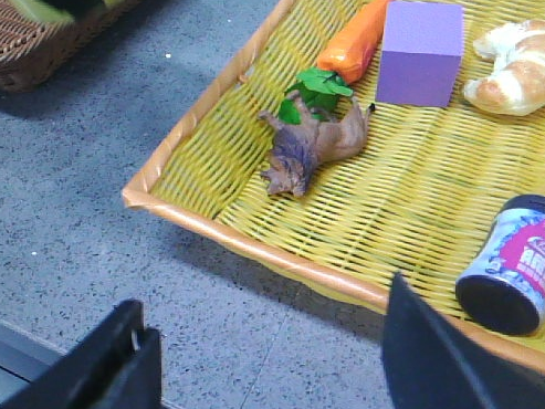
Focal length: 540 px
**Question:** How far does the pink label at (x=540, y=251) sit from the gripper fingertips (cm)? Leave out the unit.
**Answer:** 25.3

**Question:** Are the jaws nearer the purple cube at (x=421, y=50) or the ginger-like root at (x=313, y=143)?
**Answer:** ginger-like root

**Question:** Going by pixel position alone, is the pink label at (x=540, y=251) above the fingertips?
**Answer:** yes

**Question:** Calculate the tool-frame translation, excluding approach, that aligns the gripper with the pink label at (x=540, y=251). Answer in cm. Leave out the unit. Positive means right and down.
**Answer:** 15.7, 7.4

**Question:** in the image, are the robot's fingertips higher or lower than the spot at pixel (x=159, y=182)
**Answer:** lower

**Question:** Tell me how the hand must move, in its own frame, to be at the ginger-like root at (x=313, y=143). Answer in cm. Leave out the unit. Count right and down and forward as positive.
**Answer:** 3.5, 3.8, 28.1

